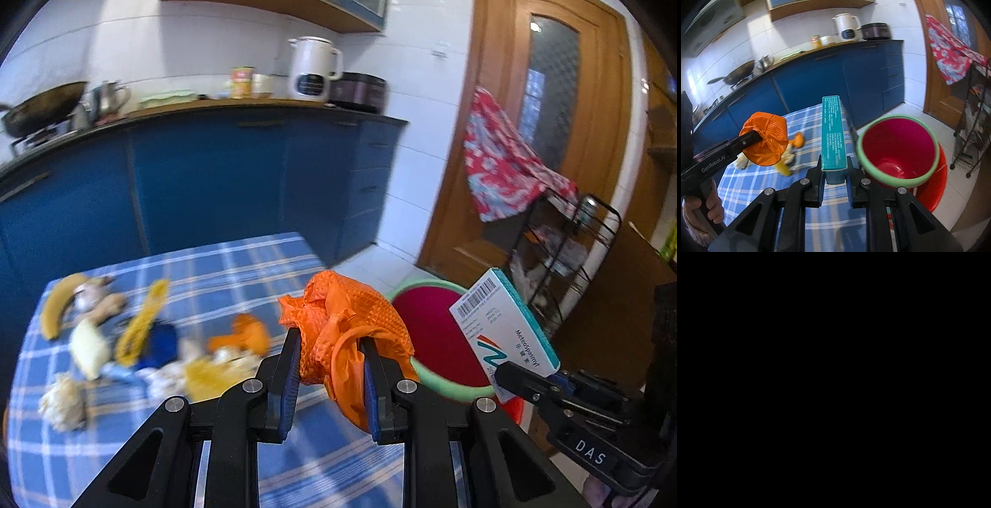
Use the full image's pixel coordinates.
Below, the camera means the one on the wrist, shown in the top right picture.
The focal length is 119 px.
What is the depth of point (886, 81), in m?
1.016
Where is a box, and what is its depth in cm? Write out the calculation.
Pixel: (833, 133)
Edges: (821, 140), (844, 139)
Apparent span = sqrt((844 - 821)^2 + (140 - 139)^2) = 23 px
Actual span: about 1.9 cm
Distance from the camera = focal length * actual span / apparent span = 119 * 1.9 / 23 = 9.8 cm
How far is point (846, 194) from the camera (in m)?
0.200
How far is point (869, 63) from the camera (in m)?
0.847
